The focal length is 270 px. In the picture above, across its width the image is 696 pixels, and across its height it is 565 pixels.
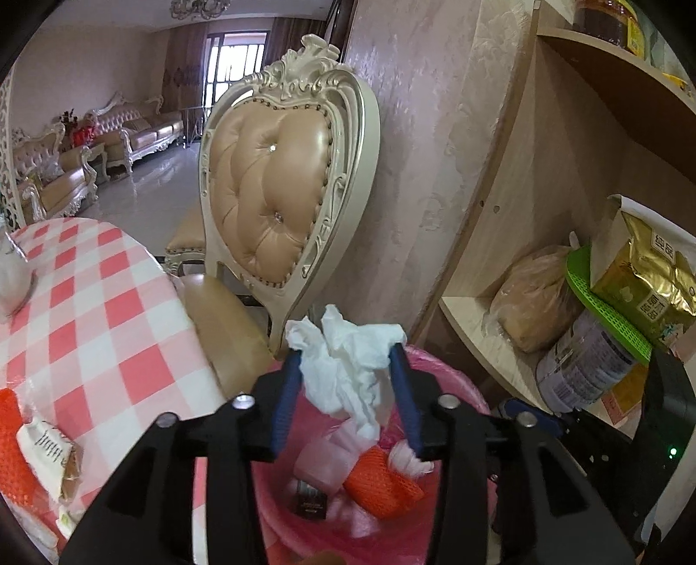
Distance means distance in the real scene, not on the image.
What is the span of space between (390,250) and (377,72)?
41.3 cm

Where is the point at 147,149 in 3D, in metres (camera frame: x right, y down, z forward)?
(-2.898, -1.975, 2.692)

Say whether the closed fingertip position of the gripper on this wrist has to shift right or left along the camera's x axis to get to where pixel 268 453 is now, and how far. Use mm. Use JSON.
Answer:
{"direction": "left", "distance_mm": 22}

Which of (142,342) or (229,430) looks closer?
(229,430)

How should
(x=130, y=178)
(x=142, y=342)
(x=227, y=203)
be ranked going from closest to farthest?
(x=142, y=342), (x=227, y=203), (x=130, y=178)

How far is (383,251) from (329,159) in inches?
6.27

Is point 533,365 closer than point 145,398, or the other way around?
point 145,398

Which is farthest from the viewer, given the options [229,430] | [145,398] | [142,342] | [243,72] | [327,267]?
[243,72]

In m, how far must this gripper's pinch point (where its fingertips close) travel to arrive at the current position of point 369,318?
0.324

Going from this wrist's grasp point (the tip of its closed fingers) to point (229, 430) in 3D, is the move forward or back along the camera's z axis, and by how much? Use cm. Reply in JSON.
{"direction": "back", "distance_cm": 6.8}

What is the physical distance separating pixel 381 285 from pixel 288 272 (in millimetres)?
178

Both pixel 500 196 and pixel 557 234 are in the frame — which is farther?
pixel 557 234

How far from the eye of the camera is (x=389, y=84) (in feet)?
1.205

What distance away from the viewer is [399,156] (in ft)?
1.112

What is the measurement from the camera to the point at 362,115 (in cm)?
30.1

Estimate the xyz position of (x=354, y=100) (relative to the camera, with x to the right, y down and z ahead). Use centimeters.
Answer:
(1.1, -25.6, 30.6)

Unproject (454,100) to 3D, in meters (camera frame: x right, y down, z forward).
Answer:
(0.113, -0.195, 0.216)

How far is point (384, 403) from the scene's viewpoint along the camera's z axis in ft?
0.406

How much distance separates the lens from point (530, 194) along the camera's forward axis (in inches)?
9.77

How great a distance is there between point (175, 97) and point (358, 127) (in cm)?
561.8

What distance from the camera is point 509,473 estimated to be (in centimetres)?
5.3

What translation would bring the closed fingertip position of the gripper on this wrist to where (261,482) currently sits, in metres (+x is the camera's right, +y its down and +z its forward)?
(-0.064, 0.113, 0.023)

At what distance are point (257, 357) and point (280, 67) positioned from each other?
64.4 centimetres

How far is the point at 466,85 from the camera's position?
0.195 metres

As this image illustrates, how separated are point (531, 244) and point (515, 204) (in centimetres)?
7.6

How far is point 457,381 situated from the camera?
0.842ft

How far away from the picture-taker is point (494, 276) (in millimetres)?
326
